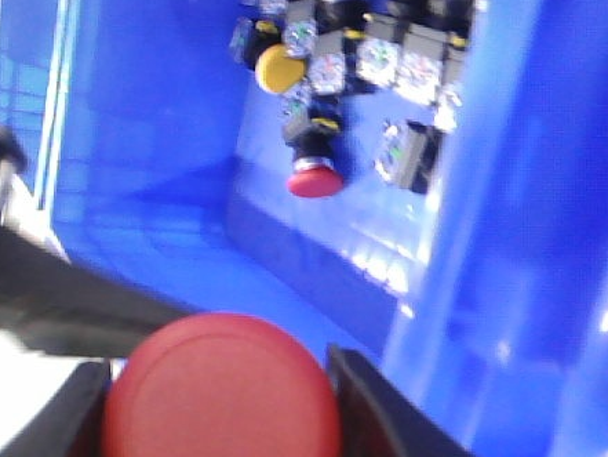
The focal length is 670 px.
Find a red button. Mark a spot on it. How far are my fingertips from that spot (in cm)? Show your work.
Where the fingertips would meet: pixel (220, 405), depth ≈ 11.7 cm
Red button: pixel (221, 419), depth ≈ 9.6 cm
Ahead = object depth − fingertip depth = 9.6 − 11.7 = -2.1 cm
Right of the fingertips ≈ 0.0 cm
Down from the fingertips ≈ -0.4 cm
Straight-line distance = √(ahead² + right² + down²) = √((-2.1)² + 0.0² + (-0.4)²) = 2.1 cm
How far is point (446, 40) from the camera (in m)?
0.337
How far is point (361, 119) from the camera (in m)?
0.428
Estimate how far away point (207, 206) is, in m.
0.576
